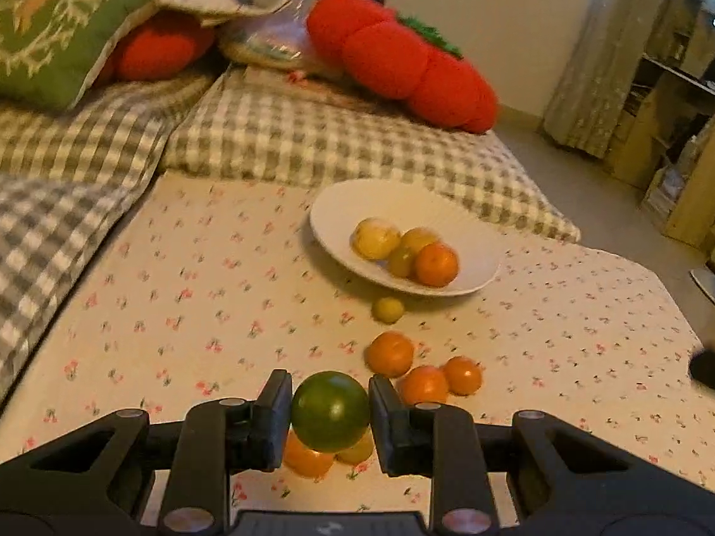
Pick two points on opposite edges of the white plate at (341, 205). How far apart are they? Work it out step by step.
Physical span ~ 21.1 cm
Edges: (315, 200), (495, 275)
Span in pixels = sqrt((495 - 315)**2 + (275 - 200)**2) = 195 px
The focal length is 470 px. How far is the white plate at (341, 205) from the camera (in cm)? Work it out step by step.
Distance from the camera = focal length * physical span / span in pixels = 470 * 21.1 / 195 = 50.9 cm
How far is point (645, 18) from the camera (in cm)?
177.0
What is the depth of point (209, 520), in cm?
6.1
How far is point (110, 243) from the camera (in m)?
0.455
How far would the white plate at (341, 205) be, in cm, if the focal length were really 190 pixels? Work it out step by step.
Distance from the camera = focal length * physical span / span in pixels = 190 * 21.1 / 195 = 20.6 cm
